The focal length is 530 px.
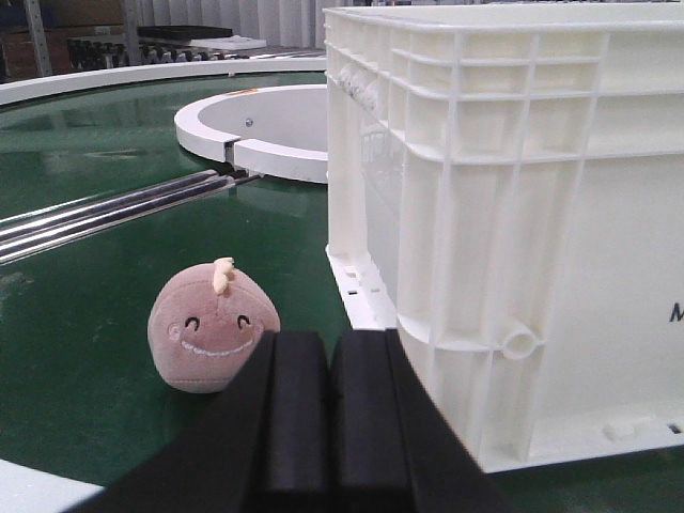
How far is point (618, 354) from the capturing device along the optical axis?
266 mm

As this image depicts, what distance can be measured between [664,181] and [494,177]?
2.99 inches

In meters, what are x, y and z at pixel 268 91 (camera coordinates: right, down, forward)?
(-0.128, -0.309, 1.168)

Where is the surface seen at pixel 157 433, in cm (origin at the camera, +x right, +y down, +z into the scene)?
(-9.8, 11.7, 30.9)

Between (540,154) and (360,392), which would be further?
(540,154)

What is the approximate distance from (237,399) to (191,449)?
0.046 ft

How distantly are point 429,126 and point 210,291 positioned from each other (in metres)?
0.17

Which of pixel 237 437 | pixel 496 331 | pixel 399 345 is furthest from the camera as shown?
pixel 496 331

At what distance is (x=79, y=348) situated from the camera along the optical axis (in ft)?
1.26

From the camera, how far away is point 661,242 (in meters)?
0.24

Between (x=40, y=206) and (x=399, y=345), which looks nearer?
(x=399, y=345)

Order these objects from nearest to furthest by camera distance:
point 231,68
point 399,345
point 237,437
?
point 237,437, point 399,345, point 231,68

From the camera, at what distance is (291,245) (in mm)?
539

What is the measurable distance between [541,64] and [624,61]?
3.2 cm

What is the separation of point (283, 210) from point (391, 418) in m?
0.55

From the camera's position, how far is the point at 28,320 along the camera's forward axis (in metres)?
0.42

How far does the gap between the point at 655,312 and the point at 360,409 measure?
233mm

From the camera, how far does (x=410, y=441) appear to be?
77mm

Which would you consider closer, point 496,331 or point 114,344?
point 496,331

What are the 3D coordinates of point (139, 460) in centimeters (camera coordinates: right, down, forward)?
(-10.3, 12.5, 29.3)

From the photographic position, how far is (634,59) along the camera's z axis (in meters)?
0.20

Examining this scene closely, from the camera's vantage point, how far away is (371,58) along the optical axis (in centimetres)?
29.2

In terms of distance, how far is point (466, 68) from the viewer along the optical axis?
0.636ft
